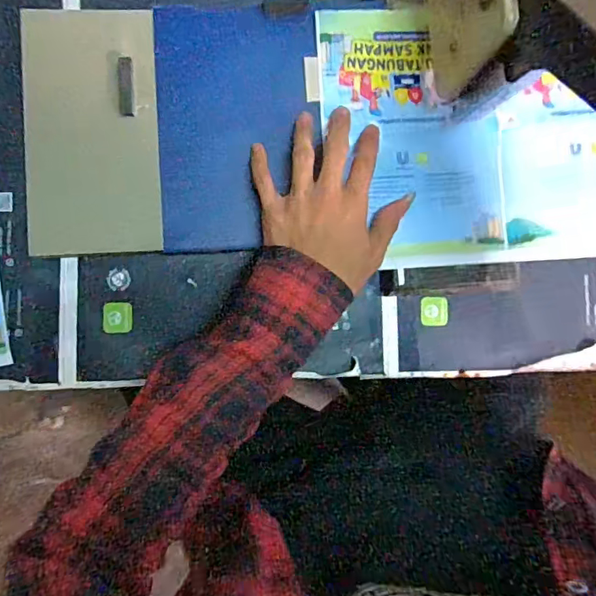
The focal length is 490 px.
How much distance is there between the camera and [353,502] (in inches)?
17.82

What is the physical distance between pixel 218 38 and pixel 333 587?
0.444 m

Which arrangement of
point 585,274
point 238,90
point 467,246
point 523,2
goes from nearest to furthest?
1. point 523,2
2. point 238,90
3. point 467,246
4. point 585,274

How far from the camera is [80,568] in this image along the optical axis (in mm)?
294

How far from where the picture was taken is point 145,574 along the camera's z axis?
322mm

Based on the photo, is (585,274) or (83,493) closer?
(83,493)

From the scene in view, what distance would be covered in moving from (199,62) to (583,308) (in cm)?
41.1

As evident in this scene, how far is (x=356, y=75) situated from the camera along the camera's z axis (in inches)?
15.97

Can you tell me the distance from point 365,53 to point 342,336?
24.7 cm

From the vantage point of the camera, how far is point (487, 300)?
458 millimetres

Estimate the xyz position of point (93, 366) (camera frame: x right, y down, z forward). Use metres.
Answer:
(-0.176, 0.055, 0.406)

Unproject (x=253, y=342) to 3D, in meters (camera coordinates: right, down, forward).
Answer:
(-0.033, 0.028, 0.344)

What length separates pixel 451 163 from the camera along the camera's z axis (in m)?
0.422

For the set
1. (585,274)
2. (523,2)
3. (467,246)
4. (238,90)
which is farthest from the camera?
(585,274)

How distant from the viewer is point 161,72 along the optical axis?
1.244 feet

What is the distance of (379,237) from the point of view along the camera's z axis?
0.393 m

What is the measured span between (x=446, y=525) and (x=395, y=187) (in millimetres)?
280

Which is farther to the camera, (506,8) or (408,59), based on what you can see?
(408,59)

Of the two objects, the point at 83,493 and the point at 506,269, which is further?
the point at 506,269

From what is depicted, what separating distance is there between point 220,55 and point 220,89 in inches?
1.15

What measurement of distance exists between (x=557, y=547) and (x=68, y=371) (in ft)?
1.275

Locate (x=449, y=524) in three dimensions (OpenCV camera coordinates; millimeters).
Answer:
(120, 179, 430)

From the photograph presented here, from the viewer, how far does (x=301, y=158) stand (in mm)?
379
